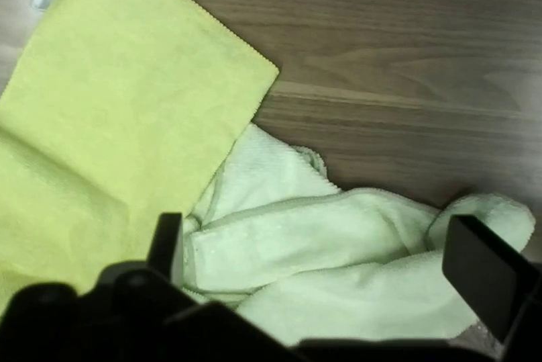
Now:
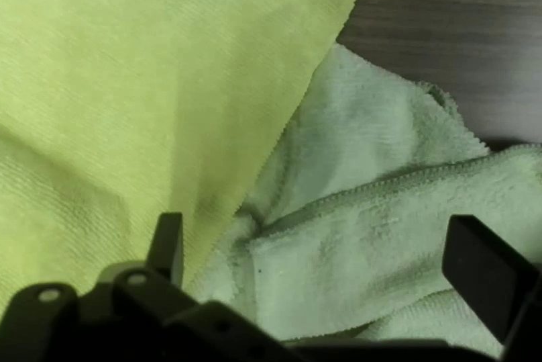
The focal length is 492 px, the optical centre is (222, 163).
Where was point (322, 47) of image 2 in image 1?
[240, 127]
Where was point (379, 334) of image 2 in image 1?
[269, 292]
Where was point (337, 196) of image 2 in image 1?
[245, 211]
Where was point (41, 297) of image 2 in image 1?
on the gripper
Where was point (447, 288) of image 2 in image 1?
[313, 269]
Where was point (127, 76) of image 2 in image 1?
[131, 137]
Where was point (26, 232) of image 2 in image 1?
[73, 219]
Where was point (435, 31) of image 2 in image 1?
[313, 117]
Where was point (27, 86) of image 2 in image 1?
[77, 140]
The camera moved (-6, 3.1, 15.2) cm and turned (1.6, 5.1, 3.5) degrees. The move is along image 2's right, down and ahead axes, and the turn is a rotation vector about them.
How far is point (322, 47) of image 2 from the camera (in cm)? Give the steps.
In image 1: (240, 127)
Lens distortion: small
With the camera's turn undone = (240, 127) rotated by (-1.6, -5.1, -3.5) degrees = (194, 141)
Parallax in x = 194 − 322 = -128 px
Pixels from centre = 194 − 222 = -28 px
Depth = (focal length × move right − pixels from centre × move ahead) ÷ parallax = (492 × (-6) − (-28) × 15.2) ÷ (-128) = (-2952 − (-425.6)) ÷ (-128) = -2526.4 ÷ (-128) = 19.7 cm
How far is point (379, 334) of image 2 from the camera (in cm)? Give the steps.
In image 1: (269, 292)
Lens distortion: small
With the camera's turn undone = (269, 292) rotated by (-1.6, -5.1, -3.5) degrees = (233, 304)
Parallax in x = 233 − 379 = -146 px
Pixels from centre = 233 − 222 = 11 px
Depth = (focal length × move right − pixels from centre × move ahead) ÷ parallax = (492 × (-6) − 11 × 15.2) ÷ (-146) = (-2952 − 167.2) ÷ (-146) = -3119.2 ÷ (-146) = 21.4 cm
